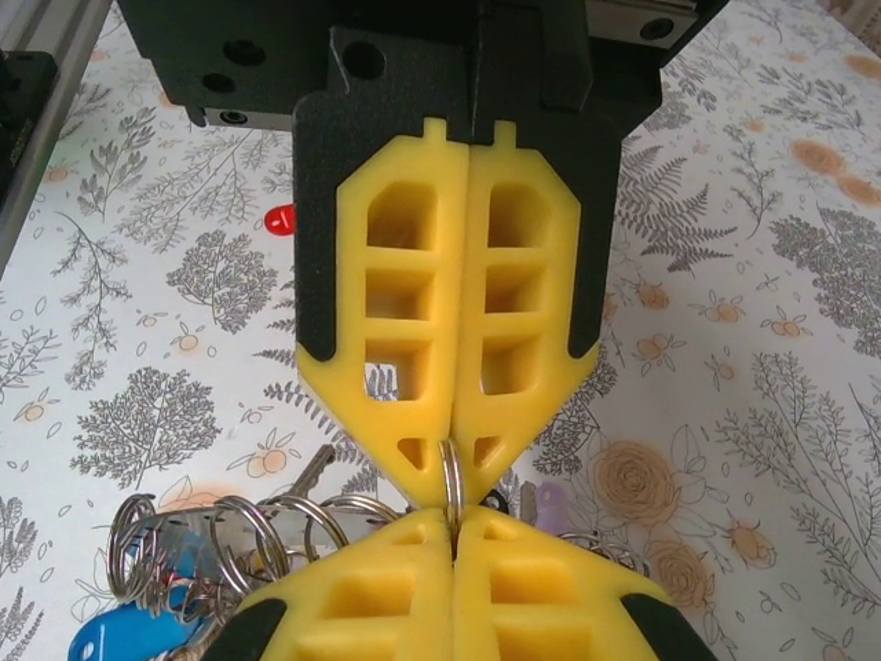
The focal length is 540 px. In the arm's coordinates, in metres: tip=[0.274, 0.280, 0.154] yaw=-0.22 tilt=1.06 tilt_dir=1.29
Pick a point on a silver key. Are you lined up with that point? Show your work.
Silver key: pixel (322, 460)
Going straight down, the gripper lands at: (409, 633)
Error right in the image ≈ -0.041 m
Error up in the image ≈ 0.068 m
Image right, in the arm's axes = (cos(yaw), sin(yaw)) = (cos(-0.22), sin(-0.22)) = (0.976, -0.218)
Image up, in the arm's axes = (-sin(yaw), cos(yaw)) = (0.218, 0.976)
Move = error right * image right + error up * image up = -0.041 * (0.976, -0.218) + 0.068 * (0.218, 0.976) = (-0.025, 0.075) m
Goal = tip + move = (0.274, 0.280) + (-0.025, 0.075) = (0.249, 0.355) m
Length of the move = sqrt((-0.025)^2 + 0.075^2) = 0.079 m
Lined up (within 0.02 m)? 0.079 >= 0.02, so no
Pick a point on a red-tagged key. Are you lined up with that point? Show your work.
Red-tagged key: pixel (280, 219)
Going straight down, the gripper lands at: (409, 633)
Error right in the image ≈ -0.084 m
Error up in the image ≈ 0.220 m
Image right, in the arm's axes = (cos(yaw), sin(yaw)) = (cos(-0.22), sin(-0.22)) = (0.976, -0.218)
Image up, in the arm's axes = (-sin(yaw), cos(yaw)) = (0.218, 0.976)
Move = error right * image right + error up * image up = -0.084 * (0.976, -0.218) + 0.220 * (0.218, 0.976) = (-0.034, 0.233) m
Goal = tip + move = (0.274, 0.280) + (-0.034, 0.233) = (0.240, 0.513) m
Length of the move = sqrt((-0.034)^2 + 0.233^2) = 0.235 m
Lined up (within 0.02 m)? 0.235 >= 0.02, so no
